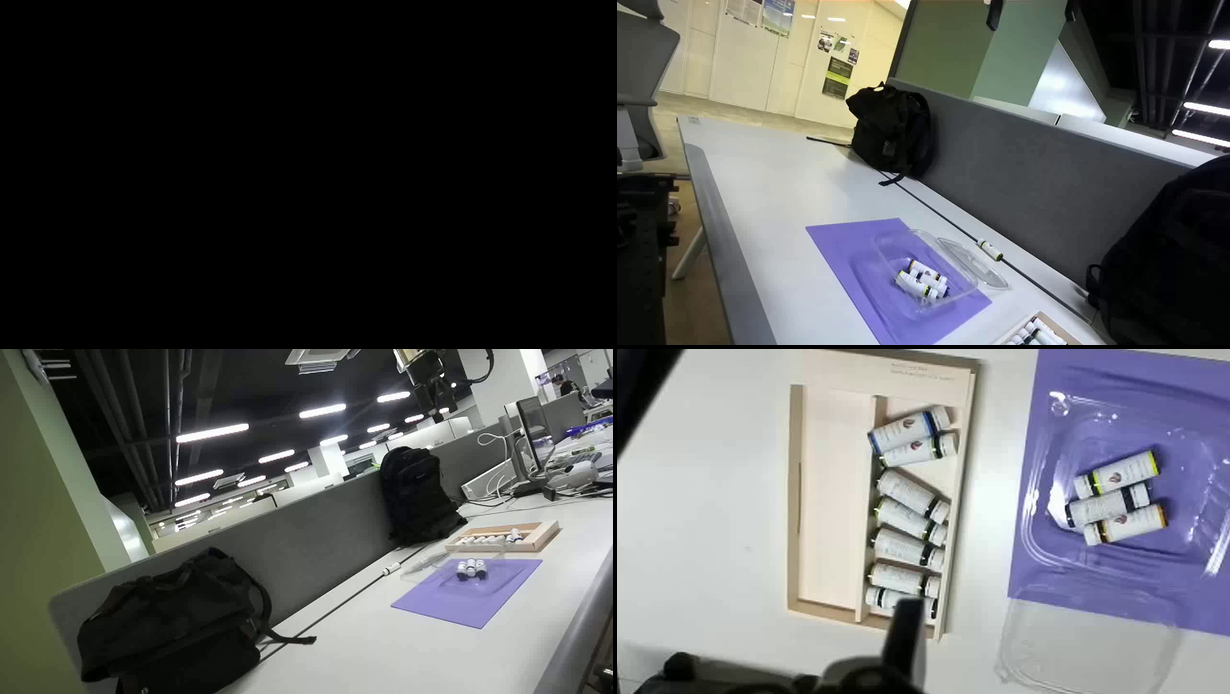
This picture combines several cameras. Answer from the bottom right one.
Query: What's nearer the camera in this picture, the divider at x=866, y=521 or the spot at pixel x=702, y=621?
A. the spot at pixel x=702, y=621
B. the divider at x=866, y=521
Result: B. the divider at x=866, y=521
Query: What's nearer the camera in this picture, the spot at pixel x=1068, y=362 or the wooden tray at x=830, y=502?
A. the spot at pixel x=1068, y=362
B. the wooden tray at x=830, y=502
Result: A. the spot at pixel x=1068, y=362
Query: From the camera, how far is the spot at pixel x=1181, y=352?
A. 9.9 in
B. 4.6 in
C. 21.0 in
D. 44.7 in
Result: C. 21.0 in
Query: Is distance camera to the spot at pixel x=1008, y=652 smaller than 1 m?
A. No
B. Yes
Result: B. Yes
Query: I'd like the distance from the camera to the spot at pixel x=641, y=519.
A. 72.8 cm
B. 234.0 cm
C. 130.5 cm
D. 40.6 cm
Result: A. 72.8 cm
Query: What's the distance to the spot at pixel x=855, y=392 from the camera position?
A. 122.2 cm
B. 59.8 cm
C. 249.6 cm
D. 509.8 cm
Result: B. 59.8 cm
